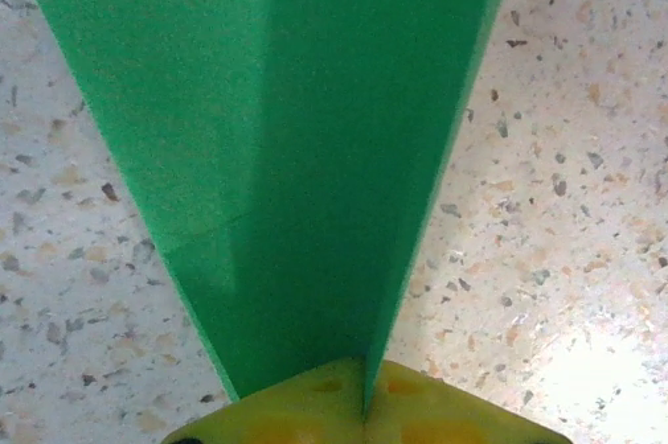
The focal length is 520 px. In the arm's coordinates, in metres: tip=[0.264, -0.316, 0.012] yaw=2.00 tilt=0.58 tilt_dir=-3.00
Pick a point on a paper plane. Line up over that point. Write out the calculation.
Paper plane: at (278, 82)
Spot straight below the gripper: (361, 384)
Gap right in the picture: about -0.016 m
Gap up in the picture: about 0.057 m
Picture right, in the arm's axes = (cos(yaw), sin(yaw)) = (cos(2.00), sin(2.00)) = (-0.416, 0.909)
Picture up, in the arm's axes = (-sin(yaw), cos(yaw)) = (-0.909, -0.416)
Move = gap right * picture right + gap up * picture up = -0.016 * (-0.416, 0.909) + 0.057 * (-0.909, -0.416) = (-0.045, -0.038) m
Goal = tip + move = (0.264, -0.316) + (-0.045, -0.038) = (0.219, -0.354) m
Distance to move = sqrt((-0.045)^2 + (-0.038)^2) = 0.059 m
Lined up already (within 0.02 m)? 0.059 >= 0.02, so no
